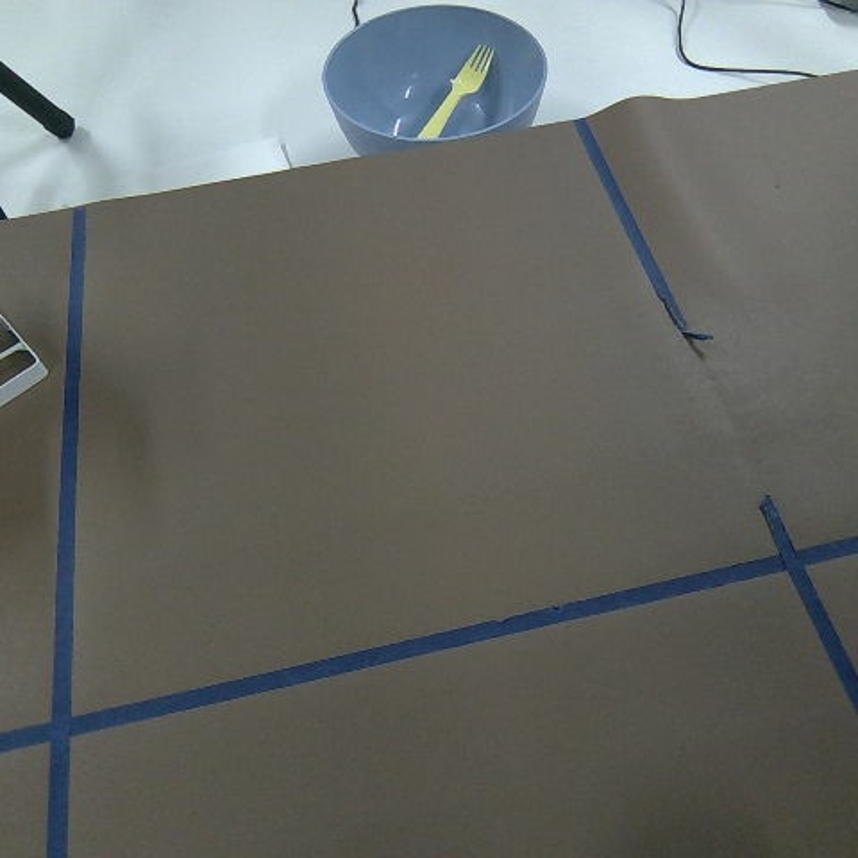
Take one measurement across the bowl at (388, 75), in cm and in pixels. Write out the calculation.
Physical span: about 19.6 cm
Edges: (327, 94), (543, 53)
Span in pixels = sqrt((543 - 327)^2 + (94 - 53)^2) = 220 px
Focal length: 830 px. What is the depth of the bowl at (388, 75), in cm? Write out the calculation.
Distance from the camera = focal length * physical span / span in pixels = 830 * 19.6 / 220 = 73.9 cm
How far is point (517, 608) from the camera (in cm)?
45.5
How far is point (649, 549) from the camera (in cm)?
47.1
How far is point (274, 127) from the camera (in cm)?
84.2
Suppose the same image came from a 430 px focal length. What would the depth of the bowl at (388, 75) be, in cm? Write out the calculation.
Distance from the camera = focal length * physical span / span in pixels = 430 * 19.6 / 220 = 38.3 cm
